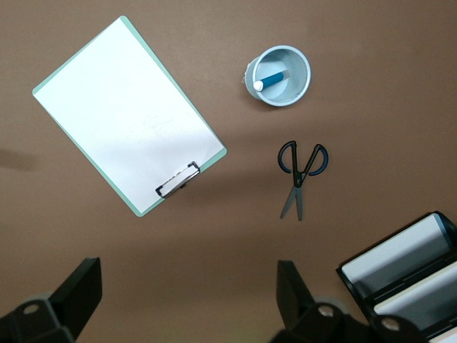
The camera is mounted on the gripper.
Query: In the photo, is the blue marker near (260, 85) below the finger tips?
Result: No.
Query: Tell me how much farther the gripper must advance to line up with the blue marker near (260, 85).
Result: The blue marker near (260, 85) is 28.9 centimetres ahead.
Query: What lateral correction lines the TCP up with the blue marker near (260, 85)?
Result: About 8.5 centimetres to the right, I think.
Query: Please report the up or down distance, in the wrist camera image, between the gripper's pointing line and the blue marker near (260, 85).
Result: 13.4 centimetres up in the tool frame.
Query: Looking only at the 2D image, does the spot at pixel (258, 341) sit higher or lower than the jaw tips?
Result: The spot at pixel (258, 341) is lower in the 2D image.
